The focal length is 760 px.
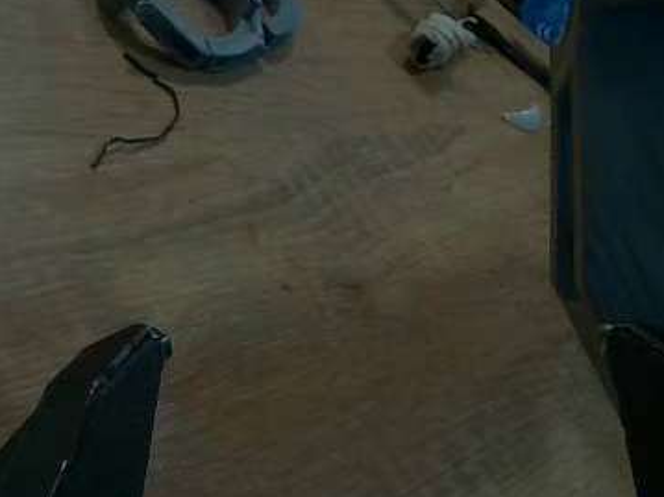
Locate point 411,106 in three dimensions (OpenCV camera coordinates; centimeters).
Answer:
(4.1, -7.4, 39.4)

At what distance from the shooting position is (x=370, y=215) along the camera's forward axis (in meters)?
0.319

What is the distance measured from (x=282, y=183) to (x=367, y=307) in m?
0.062

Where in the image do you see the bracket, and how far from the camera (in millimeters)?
(657, 180), 137 millimeters

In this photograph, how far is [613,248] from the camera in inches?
5.34

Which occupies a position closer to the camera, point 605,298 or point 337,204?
point 605,298

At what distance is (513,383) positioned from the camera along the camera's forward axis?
0.976 ft

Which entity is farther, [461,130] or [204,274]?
[461,130]

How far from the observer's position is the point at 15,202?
0.746ft

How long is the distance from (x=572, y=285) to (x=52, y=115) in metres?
0.191

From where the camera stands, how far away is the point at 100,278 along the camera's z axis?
22.6 centimetres

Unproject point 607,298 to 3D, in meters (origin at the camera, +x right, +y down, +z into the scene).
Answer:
(0.049, 0.009, 0.135)

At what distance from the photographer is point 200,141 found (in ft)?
0.958

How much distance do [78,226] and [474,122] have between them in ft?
0.830

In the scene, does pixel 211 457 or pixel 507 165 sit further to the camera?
pixel 507 165

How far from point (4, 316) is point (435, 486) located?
0.464 ft

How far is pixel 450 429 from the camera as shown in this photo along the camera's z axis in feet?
0.862

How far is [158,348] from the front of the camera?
0.333ft
